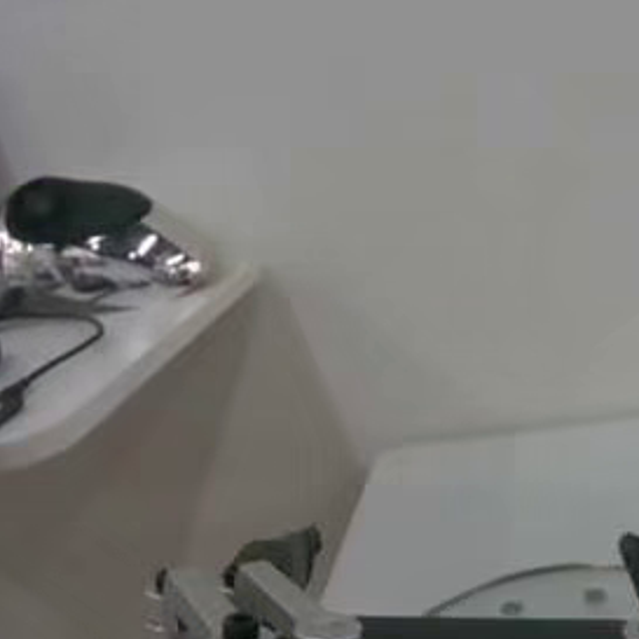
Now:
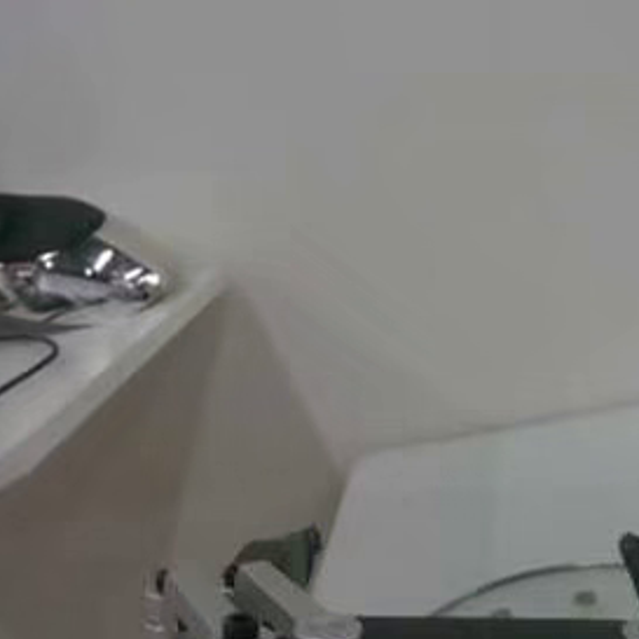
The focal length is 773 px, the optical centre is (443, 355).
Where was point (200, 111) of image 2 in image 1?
[247, 106]
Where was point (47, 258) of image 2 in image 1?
[95, 241]
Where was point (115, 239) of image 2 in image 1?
[160, 226]
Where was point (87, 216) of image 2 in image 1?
[135, 203]
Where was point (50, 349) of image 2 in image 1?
[95, 329]
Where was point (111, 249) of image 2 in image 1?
[155, 235]
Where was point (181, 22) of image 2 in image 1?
[234, 20]
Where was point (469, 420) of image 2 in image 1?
[490, 419]
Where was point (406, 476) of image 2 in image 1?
[426, 470]
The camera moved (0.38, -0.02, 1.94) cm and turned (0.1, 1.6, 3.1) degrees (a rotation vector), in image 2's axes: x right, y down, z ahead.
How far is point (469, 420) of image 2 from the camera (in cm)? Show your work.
Match in image 1: (490, 419)
Lens distortion: small
Corrected for the turn = (490, 419) rotated by (-0.1, -1.6, -3.1) degrees = (472, 418)
Parallax in x = 472 - 469 = 3 px, too small to triangulate
Depth ~ 72.1 cm
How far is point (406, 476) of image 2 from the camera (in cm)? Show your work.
Match in image 1: (426, 470)
Lens distortion: small
Corrected for the turn = (426, 470) rotated by (-0.1, -1.6, -3.1) degrees = (411, 473)
Parallax in x = 411 - 406 = 5 px, too small to triangulate
Depth ~ 67.6 cm
